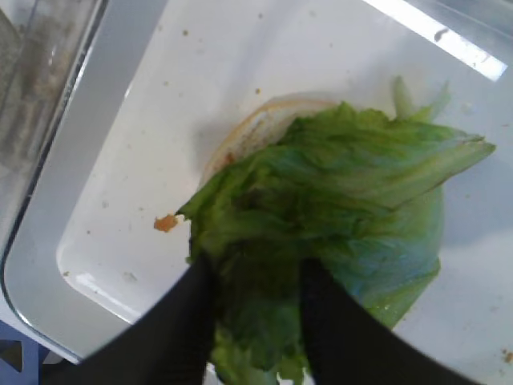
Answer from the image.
[request] How far should the end effector advance along its axis to be level with the lettuce?
[reply] Only counting the approach direction, the lettuce is forward of the fingertip plane by 1.9 cm.
[request] How far left or right of the fingertips is the lettuce?
[reply] Lining my fingers up with the lettuce takes a sideways move of 2.9 cm right.
[request] how far up or down should you move the gripper, in its own frame, to line up on the lettuce?
[reply] To line the gripper up with the lettuce in its own frame, it must move 2.4 cm up.
